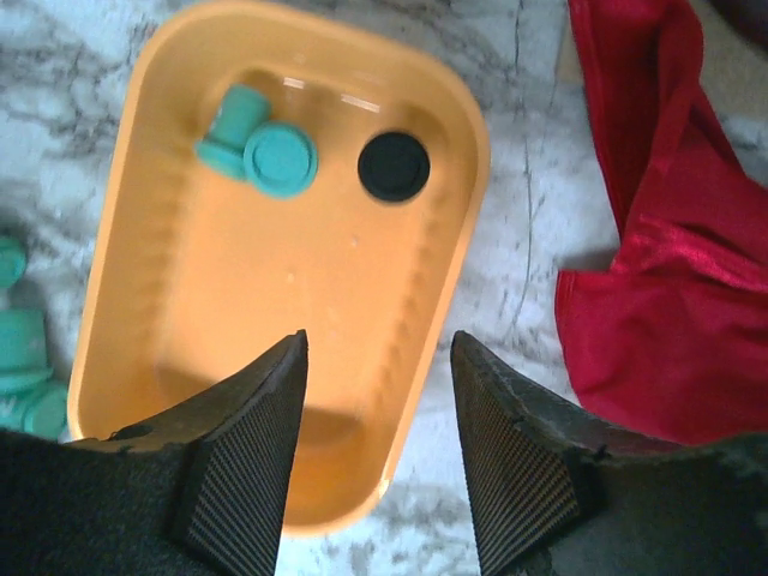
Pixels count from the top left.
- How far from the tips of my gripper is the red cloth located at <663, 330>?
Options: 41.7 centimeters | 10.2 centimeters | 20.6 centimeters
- 20.6 centimeters
